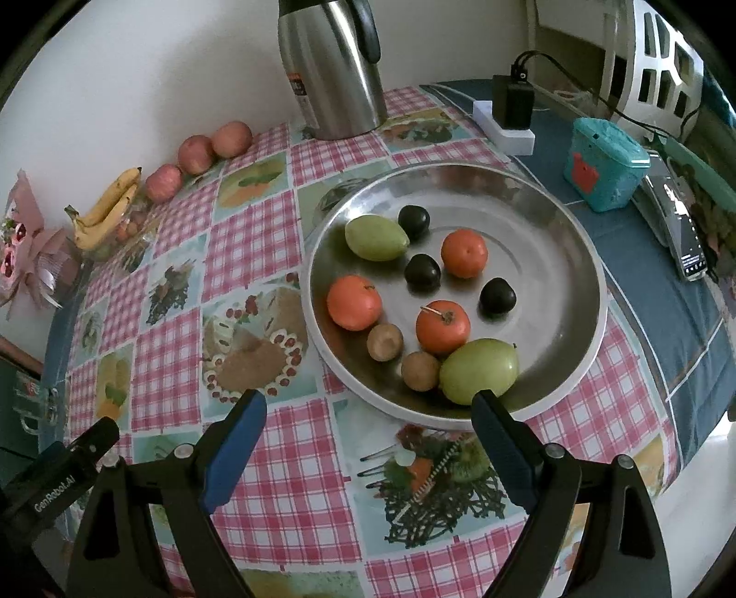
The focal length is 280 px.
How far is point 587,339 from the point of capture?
5.81 inches

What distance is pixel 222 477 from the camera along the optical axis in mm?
66

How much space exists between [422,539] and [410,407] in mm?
93

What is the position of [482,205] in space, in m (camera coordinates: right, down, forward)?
(0.111, -0.106, 0.241)

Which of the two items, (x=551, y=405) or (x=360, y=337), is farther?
(x=360, y=337)

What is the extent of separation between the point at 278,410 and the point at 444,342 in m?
0.134

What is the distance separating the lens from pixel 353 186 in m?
0.296

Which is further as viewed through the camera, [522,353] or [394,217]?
[394,217]

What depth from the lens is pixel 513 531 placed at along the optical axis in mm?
124

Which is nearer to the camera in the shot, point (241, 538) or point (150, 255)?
point (241, 538)

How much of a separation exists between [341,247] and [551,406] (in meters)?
0.201

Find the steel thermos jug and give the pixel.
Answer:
(331, 65)

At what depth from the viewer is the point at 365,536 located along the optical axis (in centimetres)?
14.6

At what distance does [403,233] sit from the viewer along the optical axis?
8.55 inches

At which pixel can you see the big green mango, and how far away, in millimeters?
(478, 370), 154 millimeters

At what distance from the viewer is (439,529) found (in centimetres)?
13.8

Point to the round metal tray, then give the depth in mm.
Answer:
(565, 258), 192 mm

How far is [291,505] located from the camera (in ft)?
0.541

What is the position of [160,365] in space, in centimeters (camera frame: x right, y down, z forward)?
(-22.8, 5.4, 24.8)

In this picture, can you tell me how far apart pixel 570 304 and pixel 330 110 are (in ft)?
1.218
